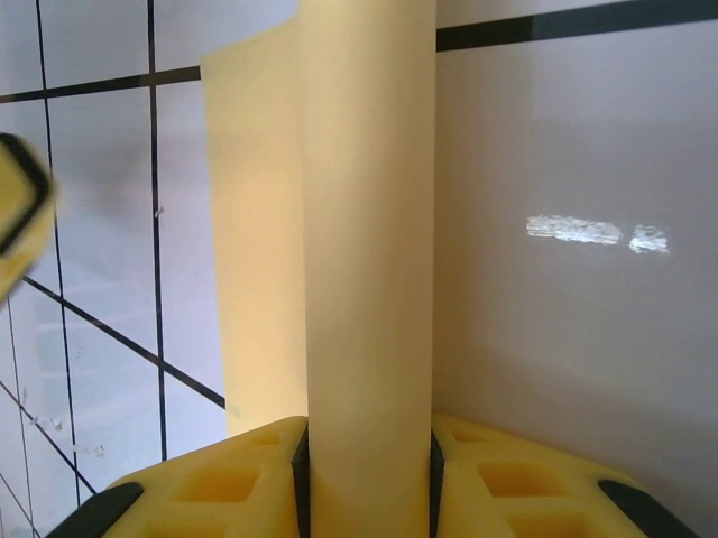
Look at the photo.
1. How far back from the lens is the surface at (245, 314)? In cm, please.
12.7 centimetres
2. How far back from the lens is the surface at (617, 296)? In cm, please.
6.8 centimetres
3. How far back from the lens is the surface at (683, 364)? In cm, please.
6.4 centimetres
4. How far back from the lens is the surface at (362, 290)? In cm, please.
6.7 centimetres
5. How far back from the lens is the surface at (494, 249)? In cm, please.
8.0 centimetres
